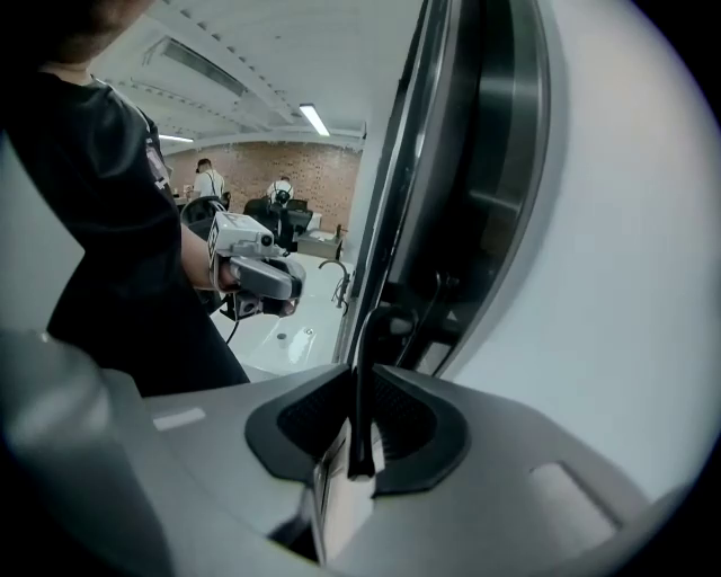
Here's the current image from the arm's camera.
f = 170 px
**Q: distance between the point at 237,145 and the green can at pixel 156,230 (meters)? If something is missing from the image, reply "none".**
none

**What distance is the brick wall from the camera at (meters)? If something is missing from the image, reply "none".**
3.82 meters

